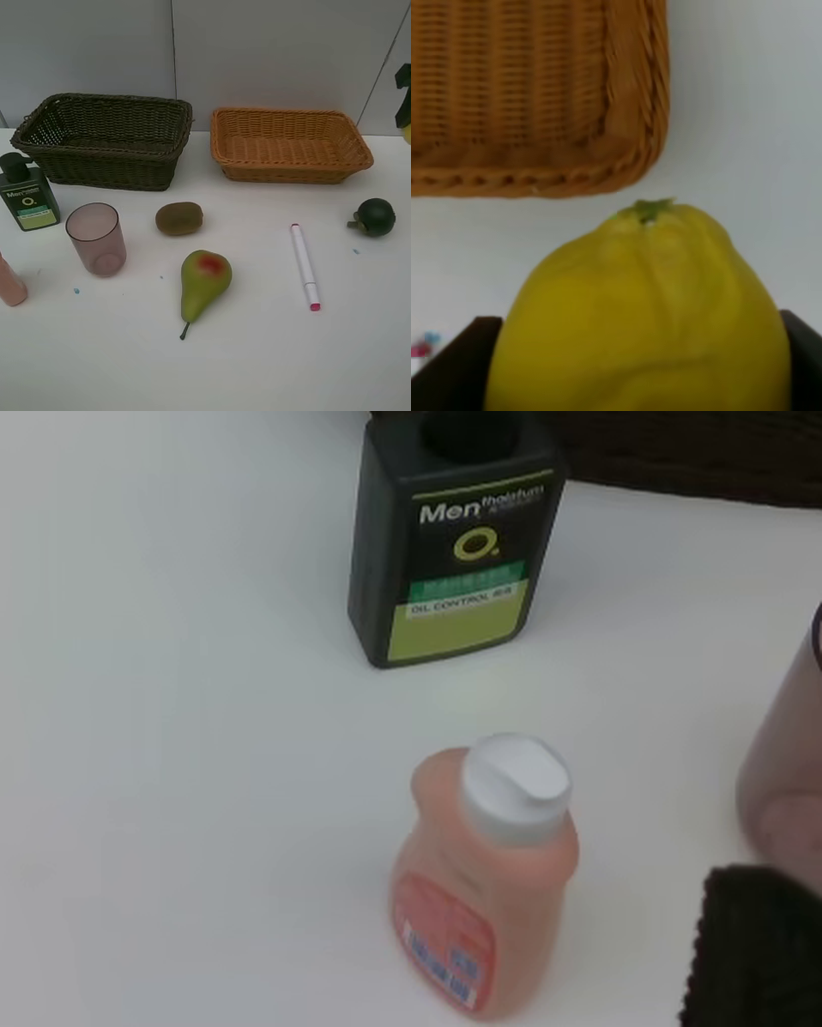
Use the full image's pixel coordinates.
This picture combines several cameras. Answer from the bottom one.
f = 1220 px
Q1. Going 50 centimeters along the direction the fingers point: short of the pink bottle at (x=487, y=874) still? Write 1 for yes and 0 for no.
A1. 0

Q2. The dark green bottle at (x=454, y=538) closer than 80 centimeters to the fingertips? Write 1 for yes and 0 for no.
A2. 1

Q3. so is the pink bottle at (x=487, y=874) left of the tool tip or what
Write 1 for yes and 0 for no.
A3. 0

